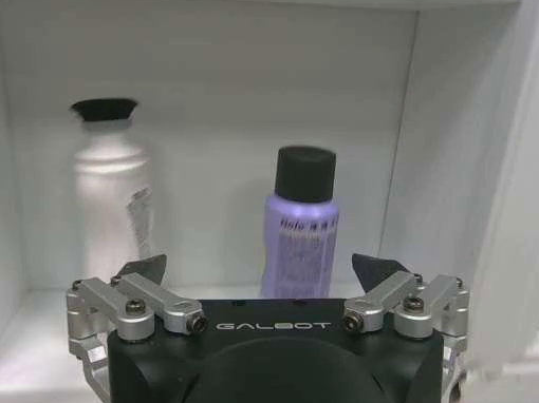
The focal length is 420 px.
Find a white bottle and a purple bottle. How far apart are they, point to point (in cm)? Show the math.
White bottle: at (111, 168), depth ≈ 22.8 cm
Purple bottle: at (301, 212), depth ≈ 22.4 cm
Gap in the image plane ≈ 10.6 cm
Depth gap = 22.8 - 22.4 = 0.4 cm
Distance = √(gap in the image plane² + depth gap²) = √(10.6² + 0.4²) = 10.6 cm
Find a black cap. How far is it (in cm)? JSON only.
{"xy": [305, 168], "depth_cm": 21.9}
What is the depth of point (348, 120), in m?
0.297
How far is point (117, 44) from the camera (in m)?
0.263
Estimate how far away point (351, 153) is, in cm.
30.5
